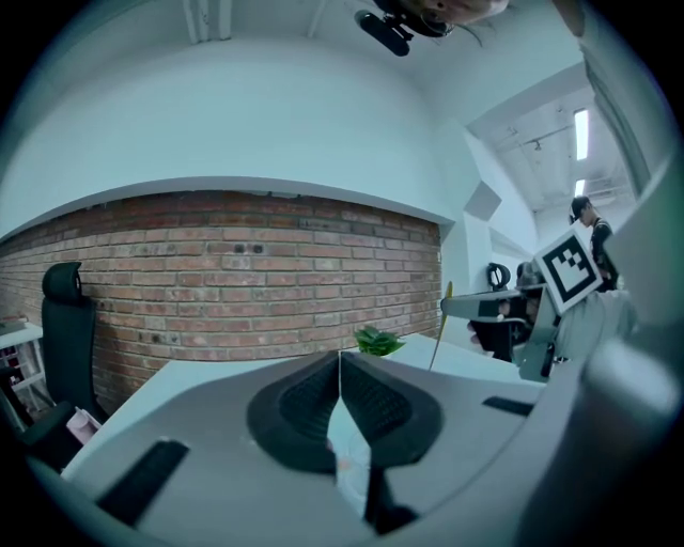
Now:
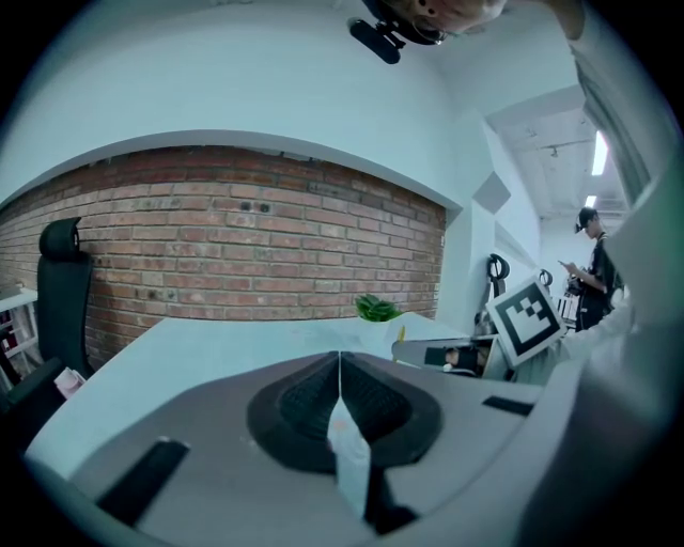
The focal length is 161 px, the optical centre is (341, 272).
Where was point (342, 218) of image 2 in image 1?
[335, 250]
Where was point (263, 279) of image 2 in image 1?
[262, 319]
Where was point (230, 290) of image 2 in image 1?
[231, 331]
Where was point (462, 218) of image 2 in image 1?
[455, 231]
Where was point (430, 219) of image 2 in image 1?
[423, 237]
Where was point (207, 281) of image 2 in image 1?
[208, 324]
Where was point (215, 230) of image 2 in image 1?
[211, 274]
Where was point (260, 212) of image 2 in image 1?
[253, 253]
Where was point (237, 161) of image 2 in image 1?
[228, 204]
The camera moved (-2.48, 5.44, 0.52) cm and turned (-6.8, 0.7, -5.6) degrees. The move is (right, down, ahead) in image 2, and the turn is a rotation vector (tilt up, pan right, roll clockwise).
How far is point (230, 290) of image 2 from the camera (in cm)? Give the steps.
In image 1: (231, 331)
Lens distortion: too large to triangulate
Depth ≈ 52.9 cm
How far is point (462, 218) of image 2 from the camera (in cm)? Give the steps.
In image 1: (455, 231)
Lens distortion: too large to triangulate
Depth ≈ 83.2 cm
